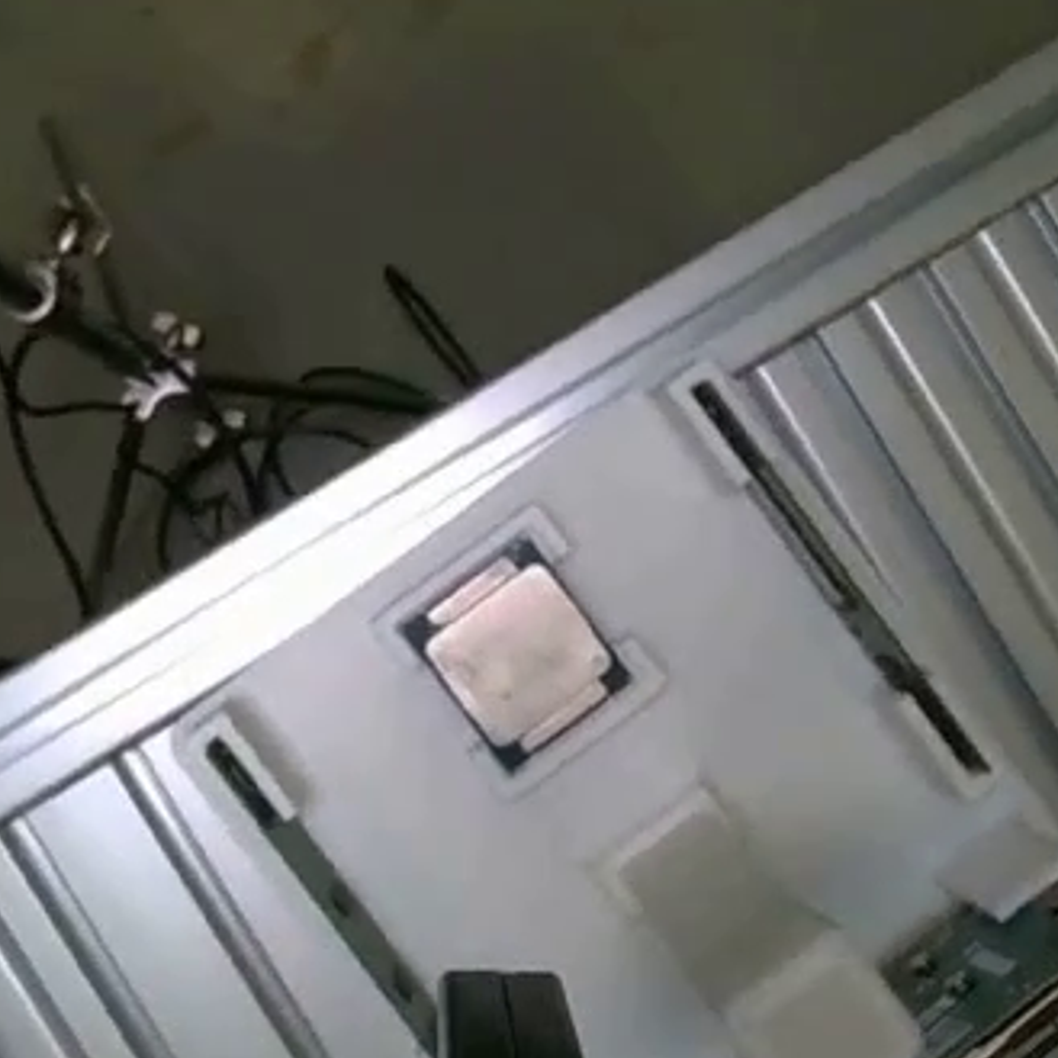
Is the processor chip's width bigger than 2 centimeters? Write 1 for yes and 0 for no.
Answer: 1
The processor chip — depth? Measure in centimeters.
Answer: ~35.8 centimeters
